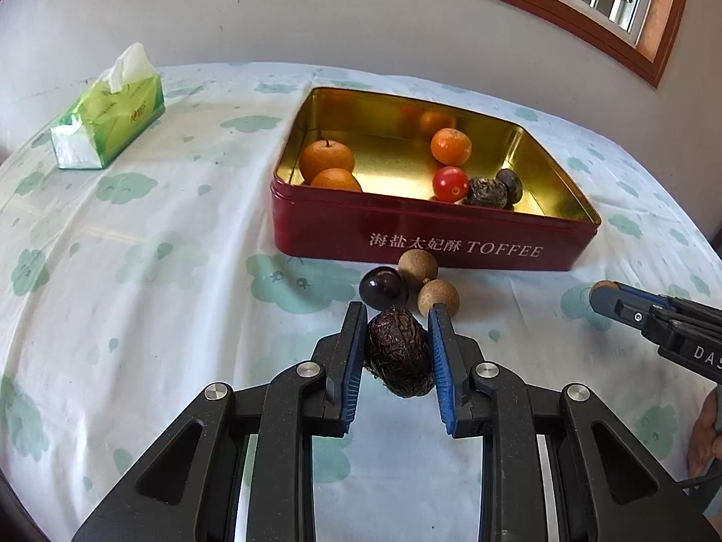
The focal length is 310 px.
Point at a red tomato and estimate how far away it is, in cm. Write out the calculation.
Position in the image: (451, 182)
Edge pixels: (432, 184), (468, 184)
Size in the image = 468 - 432 = 36 px
Actual size ~ 2.9 cm
Depth = focal length * actual size / size in the image = 310 * 2.9 / 36 = 25.0 cm
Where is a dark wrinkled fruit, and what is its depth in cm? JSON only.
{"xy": [395, 349], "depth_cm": 10.4}
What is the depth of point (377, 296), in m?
0.155
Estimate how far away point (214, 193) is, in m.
0.203
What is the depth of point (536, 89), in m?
0.664
